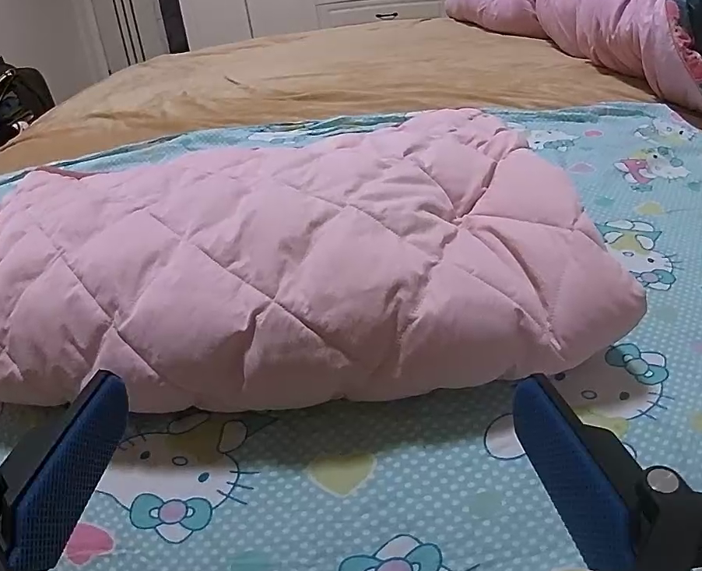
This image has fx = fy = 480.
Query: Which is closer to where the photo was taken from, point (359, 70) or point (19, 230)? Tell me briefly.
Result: Between point (19, 230) and point (359, 70), the nearer to the camera turns out to be point (19, 230).
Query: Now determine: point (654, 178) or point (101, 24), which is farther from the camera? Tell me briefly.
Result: Seen from the camera, of point (654, 178) and point (101, 24) the further one is point (101, 24).
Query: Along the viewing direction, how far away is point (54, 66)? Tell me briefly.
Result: The range from the camera to point (54, 66) is 249.5 centimeters.
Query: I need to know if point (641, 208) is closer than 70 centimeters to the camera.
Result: yes
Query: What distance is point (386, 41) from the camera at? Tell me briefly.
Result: Looking through the camera, point (386, 41) is about 128.9 centimeters away.
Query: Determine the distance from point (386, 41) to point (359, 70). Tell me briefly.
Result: Point (359, 70) lies at a distance from point (386, 41) of about 37.9 centimeters.
